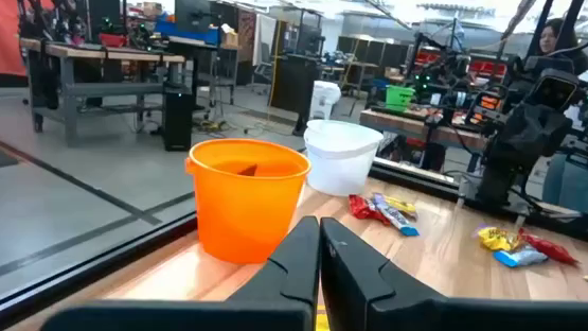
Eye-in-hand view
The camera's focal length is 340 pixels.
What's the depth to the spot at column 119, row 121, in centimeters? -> 412cm.
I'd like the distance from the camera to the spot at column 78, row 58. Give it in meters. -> 3.25m.
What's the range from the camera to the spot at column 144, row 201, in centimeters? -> 235cm.
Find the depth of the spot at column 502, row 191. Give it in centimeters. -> 66cm.
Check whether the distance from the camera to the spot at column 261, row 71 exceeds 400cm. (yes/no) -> Yes.
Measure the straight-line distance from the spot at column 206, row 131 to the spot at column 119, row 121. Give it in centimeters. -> 106cm.
